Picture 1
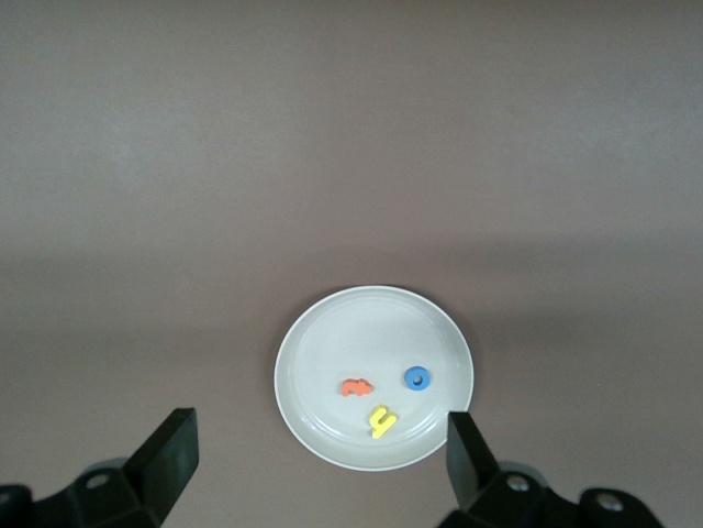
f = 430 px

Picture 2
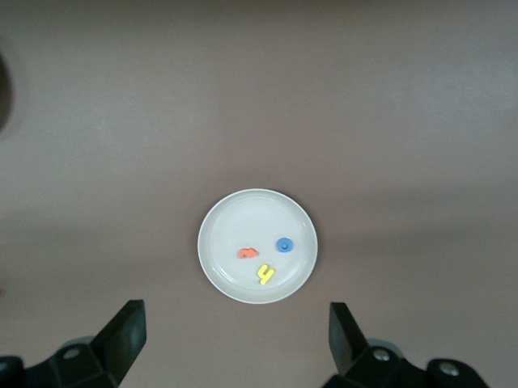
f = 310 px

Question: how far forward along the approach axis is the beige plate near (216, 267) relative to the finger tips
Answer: roughly 37 cm

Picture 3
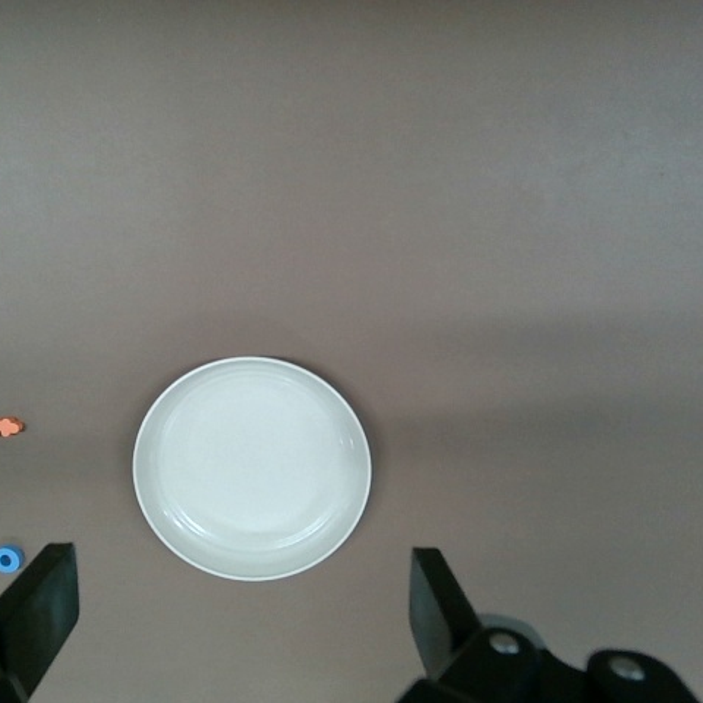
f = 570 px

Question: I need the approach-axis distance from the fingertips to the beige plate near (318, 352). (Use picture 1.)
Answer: roughly 27 cm

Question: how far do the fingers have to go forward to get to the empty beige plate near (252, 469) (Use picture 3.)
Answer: roughly 32 cm

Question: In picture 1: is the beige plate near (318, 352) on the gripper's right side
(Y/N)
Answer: N

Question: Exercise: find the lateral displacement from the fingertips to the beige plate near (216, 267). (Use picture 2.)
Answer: left 6 cm

